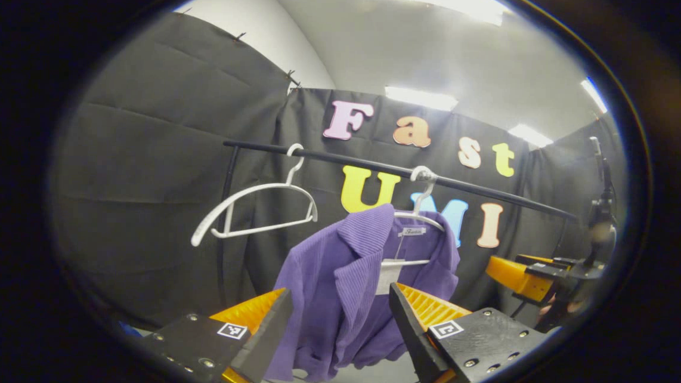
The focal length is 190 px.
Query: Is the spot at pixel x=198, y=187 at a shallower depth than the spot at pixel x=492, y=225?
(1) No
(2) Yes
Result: 2
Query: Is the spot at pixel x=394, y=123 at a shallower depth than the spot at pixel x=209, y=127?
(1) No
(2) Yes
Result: 1
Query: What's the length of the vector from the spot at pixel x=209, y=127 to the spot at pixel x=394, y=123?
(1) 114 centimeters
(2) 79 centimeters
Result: 1
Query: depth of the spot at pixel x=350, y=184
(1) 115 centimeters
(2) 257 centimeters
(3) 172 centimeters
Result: 1
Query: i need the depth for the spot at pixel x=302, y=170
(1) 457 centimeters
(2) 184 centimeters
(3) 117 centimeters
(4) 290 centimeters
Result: 3
